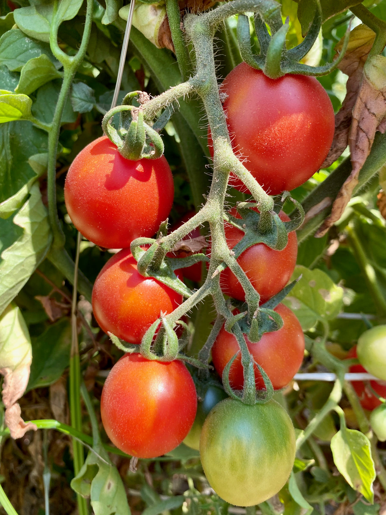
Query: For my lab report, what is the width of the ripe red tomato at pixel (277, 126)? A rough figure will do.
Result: 3cm
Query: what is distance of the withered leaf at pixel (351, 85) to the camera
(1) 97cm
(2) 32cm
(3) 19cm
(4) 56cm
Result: 3
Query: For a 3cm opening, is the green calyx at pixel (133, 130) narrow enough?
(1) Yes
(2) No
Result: 1
